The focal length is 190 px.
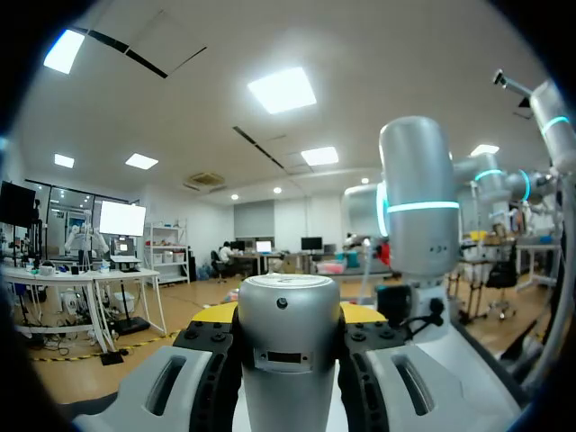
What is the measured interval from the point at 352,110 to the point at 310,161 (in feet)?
5.23

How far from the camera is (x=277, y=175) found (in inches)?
169.16

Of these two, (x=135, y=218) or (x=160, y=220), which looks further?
(x=160, y=220)

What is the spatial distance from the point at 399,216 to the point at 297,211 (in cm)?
540.6

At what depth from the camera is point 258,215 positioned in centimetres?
583.4

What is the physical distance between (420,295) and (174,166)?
4.24m

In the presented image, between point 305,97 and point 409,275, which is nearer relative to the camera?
point 409,275

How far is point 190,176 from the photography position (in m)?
3.90

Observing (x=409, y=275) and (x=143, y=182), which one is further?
(x=143, y=182)

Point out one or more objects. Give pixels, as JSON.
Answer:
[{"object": "inspection probe", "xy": [290, 369]}]

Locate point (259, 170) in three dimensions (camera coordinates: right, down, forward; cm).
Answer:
(-70.5, -112.3, 397.1)

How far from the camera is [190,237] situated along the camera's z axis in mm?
4942

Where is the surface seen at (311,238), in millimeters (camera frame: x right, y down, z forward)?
(522, 415, 5097)

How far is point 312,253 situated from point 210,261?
314.2 cm

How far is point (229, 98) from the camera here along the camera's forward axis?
177.8 centimetres

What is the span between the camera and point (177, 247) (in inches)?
167.97

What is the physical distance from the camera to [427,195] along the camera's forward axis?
16.3cm

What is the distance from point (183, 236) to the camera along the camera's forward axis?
473.2 cm
